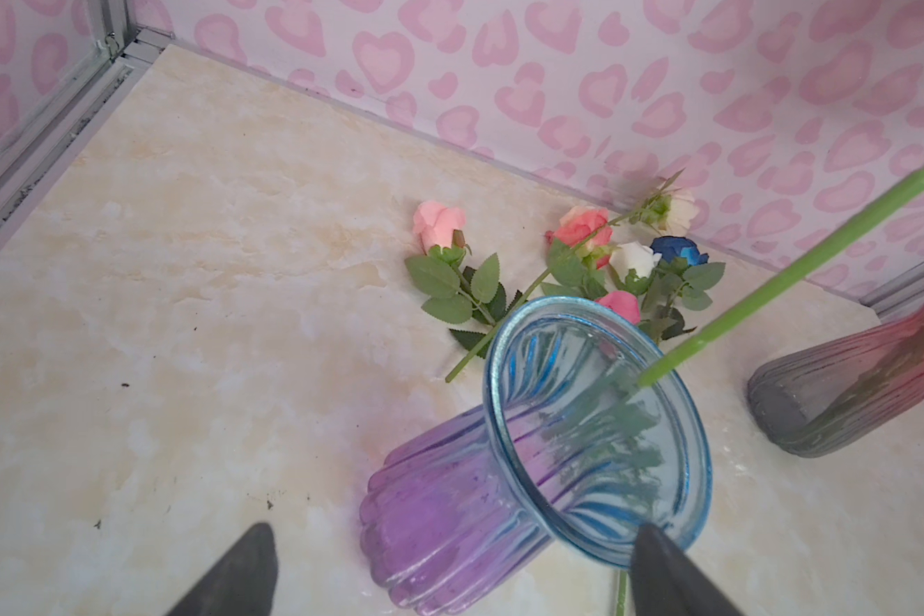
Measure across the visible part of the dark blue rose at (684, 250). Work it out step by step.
Actual size ≈ 6.7 cm
Endpoints: (650, 245), (706, 254)
Size in pixels = √((706 − 650)² + (254 − 245)²) = 57 px
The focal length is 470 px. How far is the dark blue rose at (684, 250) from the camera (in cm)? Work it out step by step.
Depth = focal length × actual size / size in pixels = 470 × 6.7 / 57 = 55.2 cm
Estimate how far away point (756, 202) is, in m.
0.69
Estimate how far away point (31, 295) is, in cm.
33.4
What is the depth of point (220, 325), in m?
0.37
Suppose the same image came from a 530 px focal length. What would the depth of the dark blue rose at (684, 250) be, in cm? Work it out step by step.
Depth = focal length × actual size / size in pixels = 530 × 6.7 / 57 = 62.3 cm
